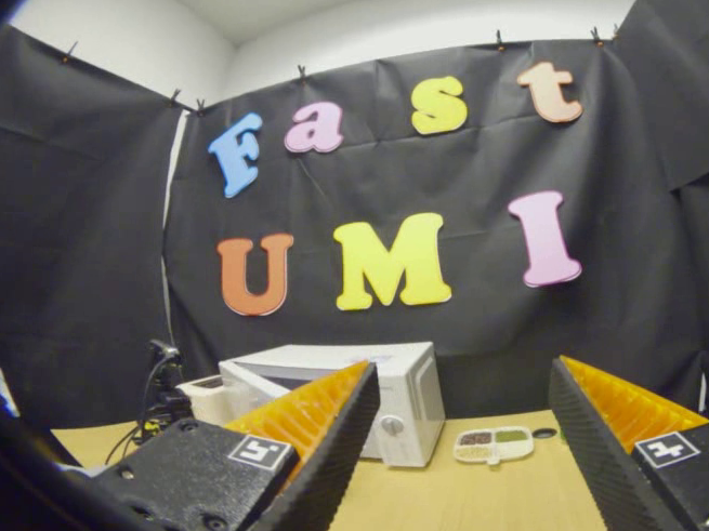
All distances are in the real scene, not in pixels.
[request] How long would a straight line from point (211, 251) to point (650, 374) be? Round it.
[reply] 147 centimeters
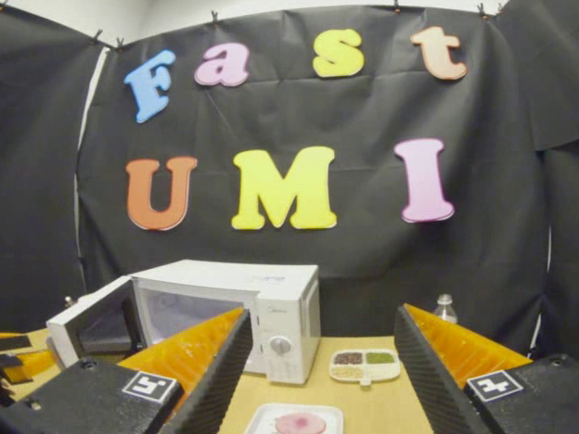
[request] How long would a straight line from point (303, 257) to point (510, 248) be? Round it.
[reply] 68 centimeters
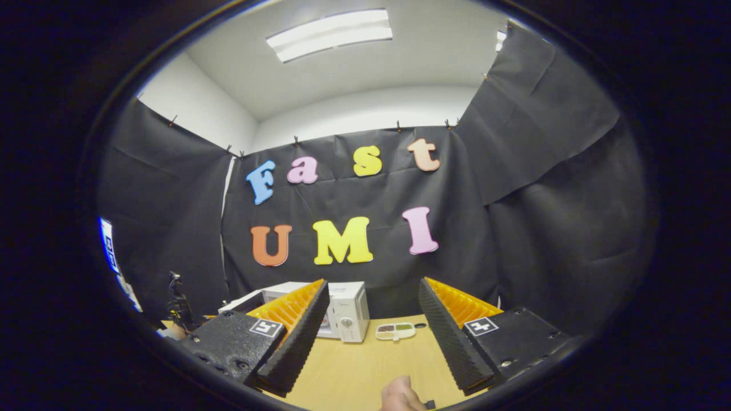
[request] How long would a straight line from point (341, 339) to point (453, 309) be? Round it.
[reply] 65 centimeters
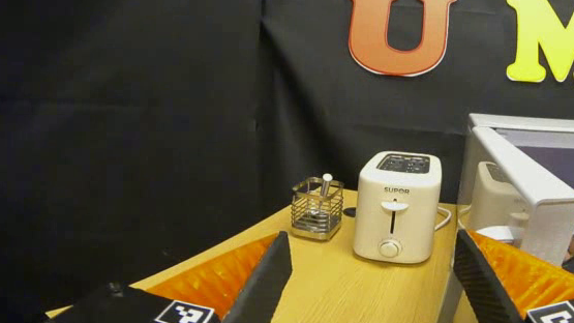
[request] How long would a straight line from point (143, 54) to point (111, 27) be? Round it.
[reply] 11 centimeters
